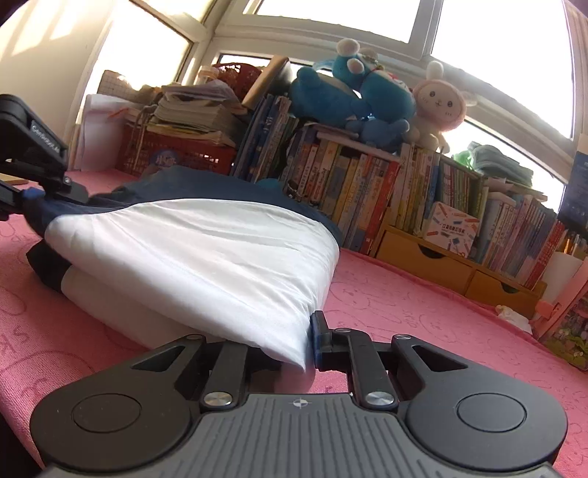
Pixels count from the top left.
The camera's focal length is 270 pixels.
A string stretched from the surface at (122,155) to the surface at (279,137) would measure 18 inches.
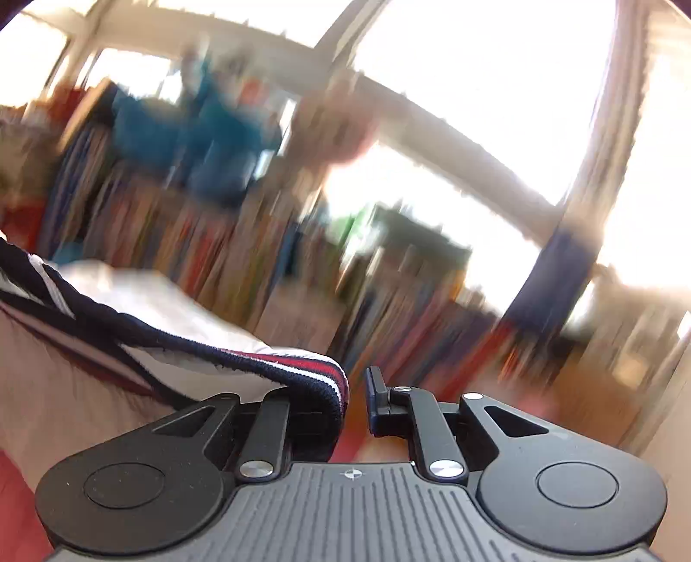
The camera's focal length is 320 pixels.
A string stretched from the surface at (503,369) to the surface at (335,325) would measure 12 inches.
